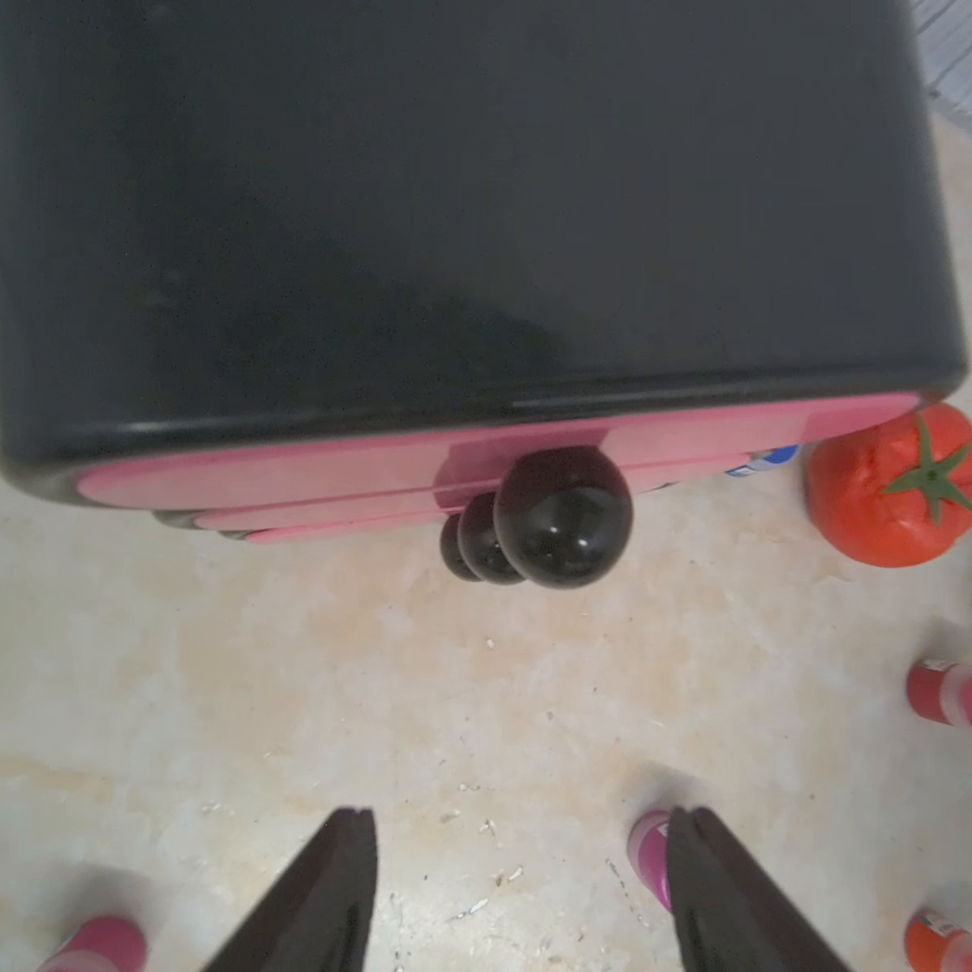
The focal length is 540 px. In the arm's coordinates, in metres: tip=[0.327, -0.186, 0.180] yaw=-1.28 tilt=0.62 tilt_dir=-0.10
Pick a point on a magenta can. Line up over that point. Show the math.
Magenta can: at (647, 838)
Going straight down, the gripper lands at: (409, 657)
Gap right in the picture ≈ 0.113 m
Gap up in the picture ≈ -0.082 m
Picture right, in the arm's axes = (cos(yaw), sin(yaw)) = (cos(-1.28), sin(-1.28)) = (0.287, -0.958)
Picture up, in the arm's axes = (-sin(yaw), cos(yaw)) = (0.958, 0.287)
Move = gap right × picture right + gap up × picture up = 0.113 × (0.287, -0.958) + (-0.082) × (0.958, 0.287) = (-0.046, -0.132) m
Target = tip + move = (0.327, -0.186) + (-0.046, -0.132) = (0.281, -0.318) m
Distance to move = √((-0.046)² + (-0.132)²) = 0.140 m
Lined up to begin with (within 0.02 m)? 0.140 ≥ 0.02, so no
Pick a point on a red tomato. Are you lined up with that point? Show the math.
Red tomato: at (890, 527)
Going straight down, the gripper lands at: (409, 657)
Gap right in the picture ≈ 0.219 m
Gap up in the picture ≈ 0.058 m
Picture right, in the arm's axes = (cos(yaw), sin(yaw)) = (cos(-1.28), sin(-1.28)) = (0.287, -0.958)
Picture up, in the arm's axes = (-sin(yaw), cos(yaw)) = (0.958, 0.287)
Move = gap right × picture right + gap up × picture up = 0.219 × (0.287, -0.958) + 0.058 × (0.958, 0.287) = (0.118, -0.193) m
Target = tip + move = (0.327, -0.186) + (0.118, -0.193) = (0.445, -0.379) m
Distance to move = √(0.118² + (-0.193)²) = 0.226 m
Lined up (within 0.02 m)? 0.226 ≥ 0.02, so no
